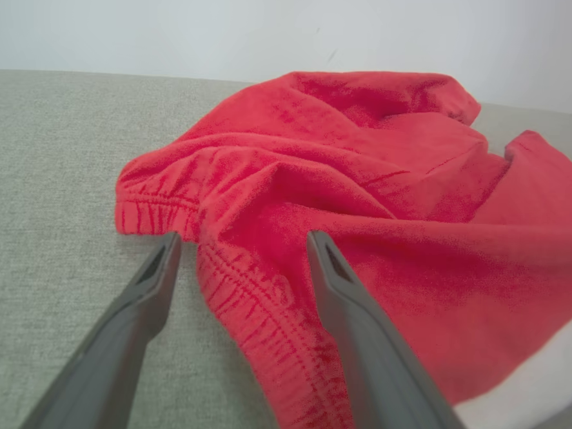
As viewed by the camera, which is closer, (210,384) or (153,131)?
(210,384)

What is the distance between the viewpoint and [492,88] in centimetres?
66.3

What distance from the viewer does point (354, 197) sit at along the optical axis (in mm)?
149

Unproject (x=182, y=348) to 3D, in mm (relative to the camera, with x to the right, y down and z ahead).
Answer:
(-43, 56, 122)

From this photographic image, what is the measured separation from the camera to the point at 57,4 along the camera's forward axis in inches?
16.69

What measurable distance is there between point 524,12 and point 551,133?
32.7cm

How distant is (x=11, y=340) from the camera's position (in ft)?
0.35

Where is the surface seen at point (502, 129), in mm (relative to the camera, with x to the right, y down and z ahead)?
(231, -91, 369)

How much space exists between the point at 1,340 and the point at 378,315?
0.14 m

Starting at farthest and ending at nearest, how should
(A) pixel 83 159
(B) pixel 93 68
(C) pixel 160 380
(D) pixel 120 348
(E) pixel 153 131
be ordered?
1. (B) pixel 93 68
2. (E) pixel 153 131
3. (A) pixel 83 159
4. (C) pixel 160 380
5. (D) pixel 120 348

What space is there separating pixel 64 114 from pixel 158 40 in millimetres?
324

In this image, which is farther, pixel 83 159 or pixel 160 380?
pixel 83 159

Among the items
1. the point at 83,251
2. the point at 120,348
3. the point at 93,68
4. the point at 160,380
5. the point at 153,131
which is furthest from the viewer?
the point at 93,68

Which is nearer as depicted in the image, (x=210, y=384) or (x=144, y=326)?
(x=144, y=326)

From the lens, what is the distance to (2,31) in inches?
16.57

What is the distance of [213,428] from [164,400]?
21 mm

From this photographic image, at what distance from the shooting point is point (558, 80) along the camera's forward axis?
0.68 metres

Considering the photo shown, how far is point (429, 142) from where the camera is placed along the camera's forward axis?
221mm

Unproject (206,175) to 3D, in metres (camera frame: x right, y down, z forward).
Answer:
(-0.038, -0.019, 0.148)

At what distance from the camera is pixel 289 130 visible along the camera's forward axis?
195mm

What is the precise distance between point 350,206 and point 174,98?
0.22 meters

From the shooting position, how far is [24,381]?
0.10 meters

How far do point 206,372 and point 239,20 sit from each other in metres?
0.53
